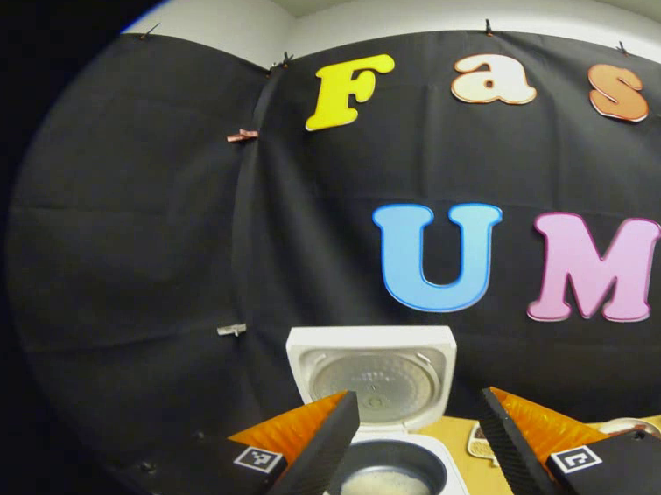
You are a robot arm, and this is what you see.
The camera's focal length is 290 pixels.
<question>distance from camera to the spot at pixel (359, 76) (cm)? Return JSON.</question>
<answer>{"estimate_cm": 76.8}</answer>
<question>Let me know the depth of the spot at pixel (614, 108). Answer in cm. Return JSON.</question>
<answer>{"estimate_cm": 35.7}</answer>
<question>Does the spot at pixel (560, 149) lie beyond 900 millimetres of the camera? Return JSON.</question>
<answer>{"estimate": false}</answer>
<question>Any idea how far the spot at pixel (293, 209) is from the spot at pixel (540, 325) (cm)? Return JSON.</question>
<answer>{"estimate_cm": 77.5}</answer>
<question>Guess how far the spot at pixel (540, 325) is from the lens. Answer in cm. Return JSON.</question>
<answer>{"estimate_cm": 49.9}</answer>
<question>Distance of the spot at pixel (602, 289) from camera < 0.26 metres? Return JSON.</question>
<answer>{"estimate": false}</answer>
